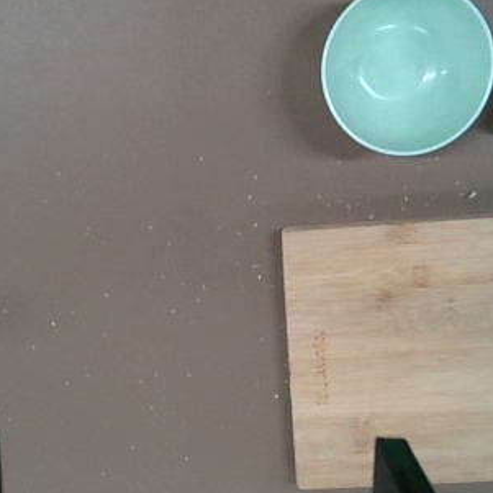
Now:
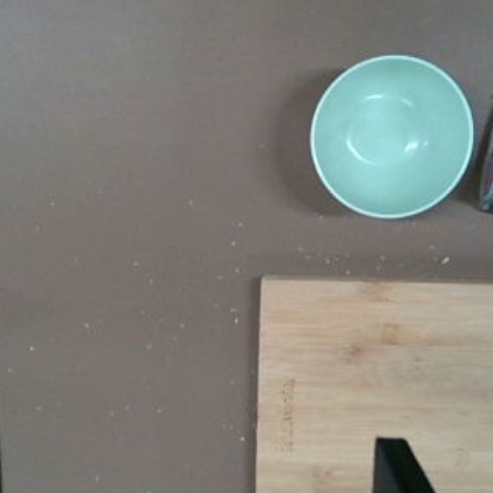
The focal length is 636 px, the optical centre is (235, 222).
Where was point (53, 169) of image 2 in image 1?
[56, 137]
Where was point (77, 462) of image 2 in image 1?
[112, 432]
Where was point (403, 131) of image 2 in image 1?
[419, 62]
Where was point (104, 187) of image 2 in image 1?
[110, 150]
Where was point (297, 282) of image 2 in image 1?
[319, 231]
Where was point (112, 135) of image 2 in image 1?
[113, 95]
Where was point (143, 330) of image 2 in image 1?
[165, 294]
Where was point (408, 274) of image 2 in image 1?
[434, 212]
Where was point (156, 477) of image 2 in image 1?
[192, 440]
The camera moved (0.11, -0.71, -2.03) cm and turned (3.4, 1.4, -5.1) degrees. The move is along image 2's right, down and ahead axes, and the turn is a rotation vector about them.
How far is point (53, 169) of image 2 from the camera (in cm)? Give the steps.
Same point in image 1: (56, 137)
Lens distortion: small
With the camera's turn undone = (56, 137) rotated by (-3.4, -1.4, 5.1) degrees = (47, 158)
Parallax in y = 158 - 169 = -11 px
Pixels from centre = 158 - 222 = -64 px
Depth = (focal length * move down - pixels from centre * move ahead) / parallax = (636 * (-0.71) - (-64) * (-2.03)) / (-11) = (-451.56 - 129.92) / (-11) = -581.48 / (-11) = 52.9 cm
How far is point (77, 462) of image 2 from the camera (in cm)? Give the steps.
Same point in image 1: (112, 432)
Lens distortion: small
With the camera's turn undone = (112, 432) rotated by (-3.4, -1.4, 5.1) degrees = (73, 463)
Parallax in x = 73 - 77 = -4 px, too small to triangulate
Estimated depth ≈ 57.4 cm
